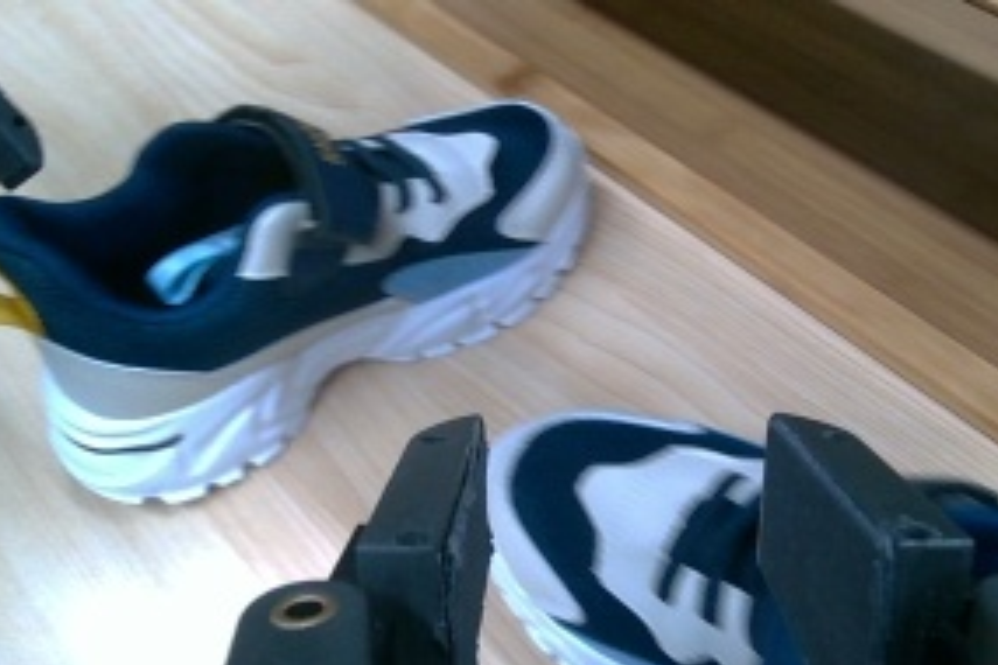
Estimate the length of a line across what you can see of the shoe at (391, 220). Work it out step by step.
Real size ≈ 20.4 cm
Opposite edges: (48, 368), (579, 140)
Apparent size = sqrt((579 - 48)^2 + (368 - 140)^2) = 578 px
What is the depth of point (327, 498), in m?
0.280
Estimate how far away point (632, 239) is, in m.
0.330
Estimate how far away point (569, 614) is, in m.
0.216
